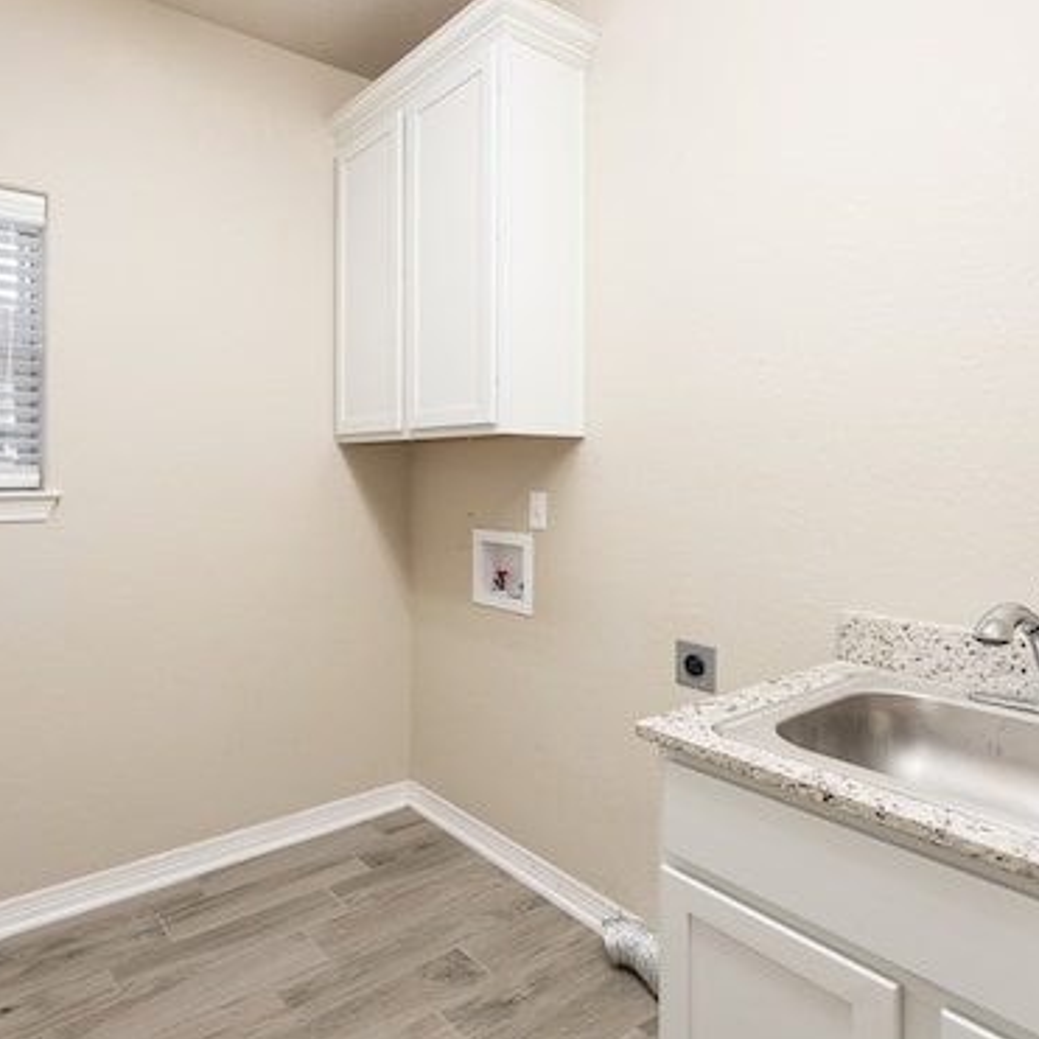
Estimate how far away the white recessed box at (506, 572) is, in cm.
244.9
